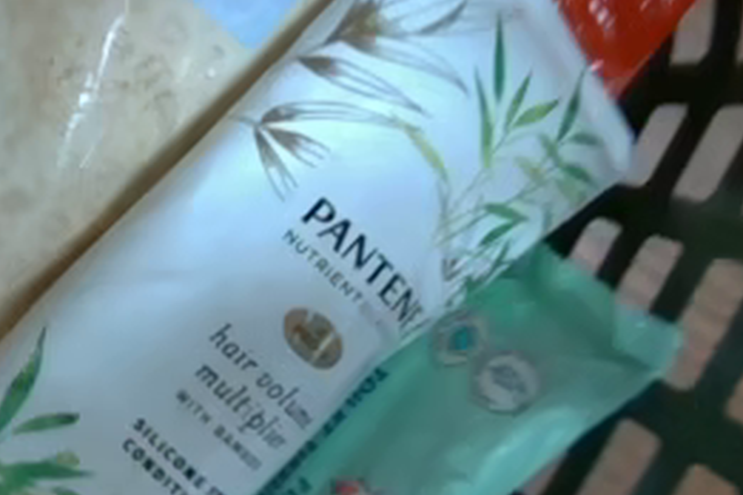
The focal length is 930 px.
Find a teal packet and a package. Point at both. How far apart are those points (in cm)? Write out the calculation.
Teal packet: pixel (536, 359), depth ≈ 19.2 cm
Package: pixel (428, 135), depth ≈ 17.4 cm
Difference in the image plane ≈ 4.9 cm
Depth difference = 19.2 - 17.4 = 1.8 cm
Distance = √(difference in the image plane² + depth difference²) = √(4.9² + 1.8²) = 5.2 cm
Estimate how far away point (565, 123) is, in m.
0.187
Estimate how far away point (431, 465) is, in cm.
19.0
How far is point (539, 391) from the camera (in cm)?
18.8
